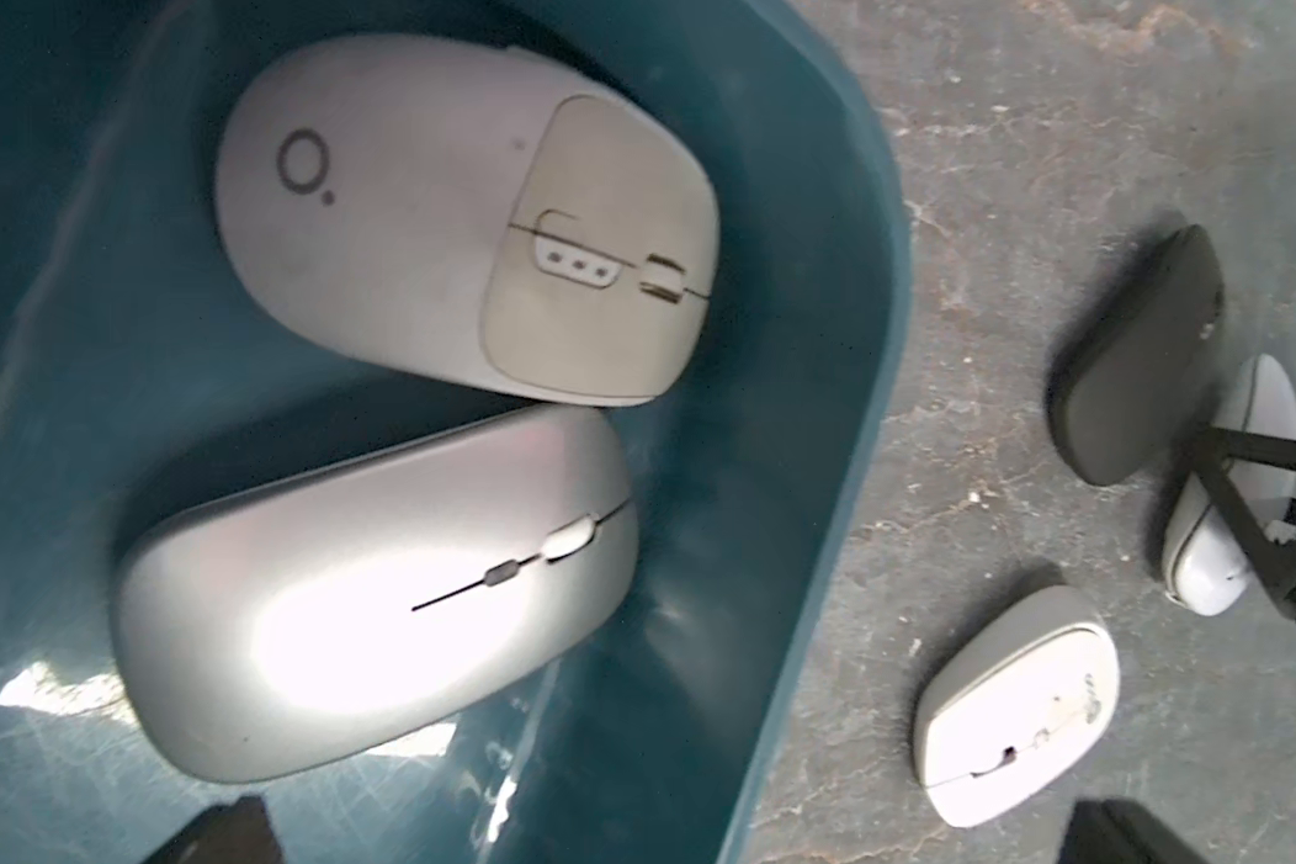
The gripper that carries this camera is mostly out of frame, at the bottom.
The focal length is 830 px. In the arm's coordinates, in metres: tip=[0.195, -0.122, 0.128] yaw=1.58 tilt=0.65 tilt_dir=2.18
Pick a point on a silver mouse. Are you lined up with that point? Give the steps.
Silver mouse: pixel (335, 604)
Where the gripper would land if it went straight down: (426, 608)
Offset right in the image ≈ -0.018 m
Offset up in the image ≈ 0.003 m
Image right, in the arm's axes = (cos(yaw), sin(yaw)) = (cos(1.58), sin(1.58)) = (-0.009, 1.000)
Image up, in the arm's axes = (-sin(yaw), cos(yaw)) = (-1.000, -0.009)
Move = offset right × image right + offset up × image up = -0.018 × (-0.009, 1.000) + 0.003 × (-1.000, -0.009) = (-0.003, -0.018) m
Target = tip + move = (0.195, -0.122) + (-0.003, -0.018) = (0.192, -0.140) m
Length of the move = √((-0.003)² + (-0.018)²) = 0.018 m
Lined up (within 0.02 m)? 0.018 < 0.02, so yes
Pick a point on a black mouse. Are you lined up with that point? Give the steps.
Black mouse: pixel (1140, 367)
Where the gripper would land if it went straight down: (426, 608)
Offset right in the image ≈ 0.270 m
Offset up in the image ≈ 0.032 m
Image right, in the arm's axes = (cos(yaw), sin(yaw)) = (cos(1.58), sin(1.58)) = (-0.009, 1.000)
Image up, in the arm's axes = (-sin(yaw), cos(yaw)) = (-1.000, -0.009)
Move = offset right × image right + offset up × image up = 0.270 × (-0.009, 1.000) + 0.032 × (-1.000, -0.009) = (-0.034, 0.270) m
Target = tip + move = (0.195, -0.122) + (-0.034, 0.270) = (0.161, 0.148) m
Length of the move = √((-0.034)² + 0.270²) = 0.272 m
Lined up (within 0.02 m)? 0.272 ≥ 0.02, so no
